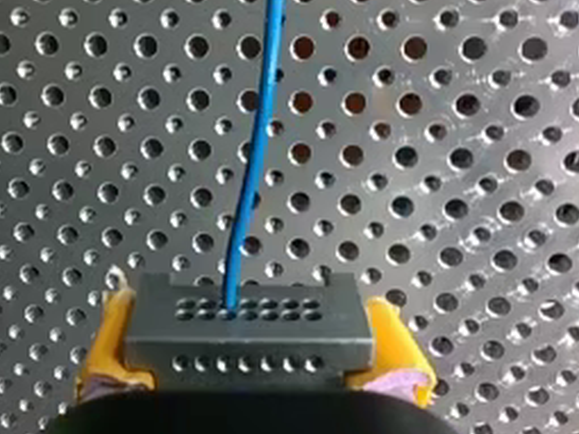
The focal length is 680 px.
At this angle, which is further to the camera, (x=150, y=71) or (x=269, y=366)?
(x=150, y=71)

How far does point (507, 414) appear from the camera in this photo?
30.2 cm

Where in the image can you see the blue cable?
(257, 121)

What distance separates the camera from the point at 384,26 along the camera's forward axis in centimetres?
25.0

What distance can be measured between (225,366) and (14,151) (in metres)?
0.20

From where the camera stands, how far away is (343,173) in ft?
0.88

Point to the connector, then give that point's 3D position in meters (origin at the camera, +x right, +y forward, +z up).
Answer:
[250, 321], at (-0.007, 0.121, -0.019)

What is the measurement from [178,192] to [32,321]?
0.10 metres

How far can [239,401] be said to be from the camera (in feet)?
0.30

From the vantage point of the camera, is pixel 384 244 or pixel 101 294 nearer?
pixel 384 244

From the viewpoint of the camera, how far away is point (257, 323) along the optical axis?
0.12m

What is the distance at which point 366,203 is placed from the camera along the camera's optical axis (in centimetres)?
27.2

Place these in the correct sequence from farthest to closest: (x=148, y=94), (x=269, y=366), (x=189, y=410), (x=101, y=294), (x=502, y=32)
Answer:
1. (x=101, y=294)
2. (x=148, y=94)
3. (x=502, y=32)
4. (x=269, y=366)
5. (x=189, y=410)

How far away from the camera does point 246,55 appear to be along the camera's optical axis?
261 millimetres

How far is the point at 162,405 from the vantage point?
0.09m

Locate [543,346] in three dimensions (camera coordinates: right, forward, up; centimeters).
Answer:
(10.3, 28.7, -5.3)

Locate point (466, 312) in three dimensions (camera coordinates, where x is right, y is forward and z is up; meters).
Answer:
(0.072, 0.285, -0.039)

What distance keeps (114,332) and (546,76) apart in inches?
7.46

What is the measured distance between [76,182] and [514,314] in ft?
0.61
